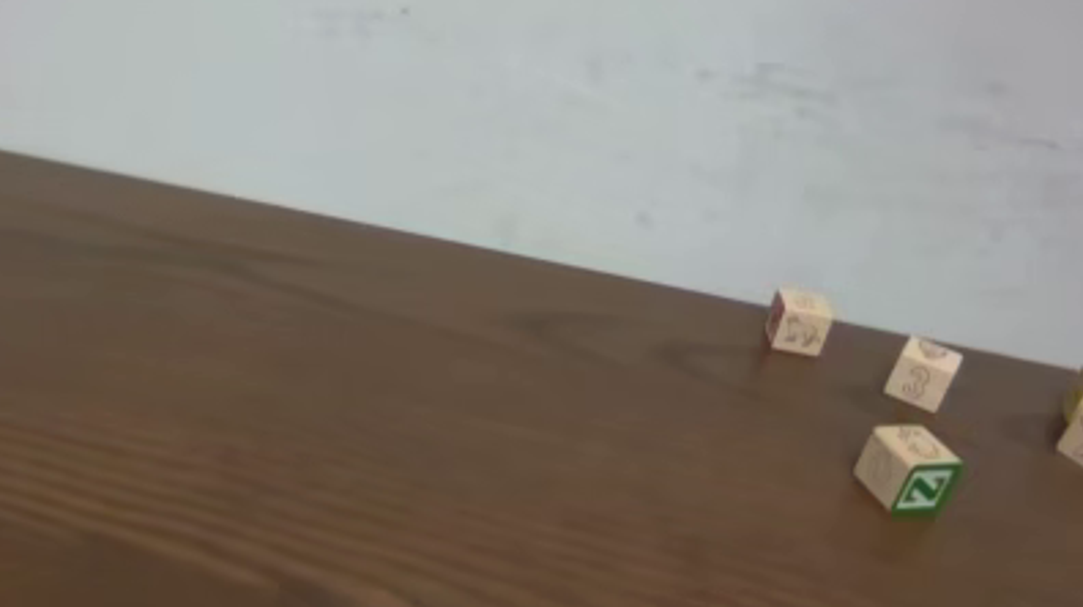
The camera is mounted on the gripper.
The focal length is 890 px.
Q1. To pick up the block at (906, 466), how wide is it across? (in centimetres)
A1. 4.5 centimeters

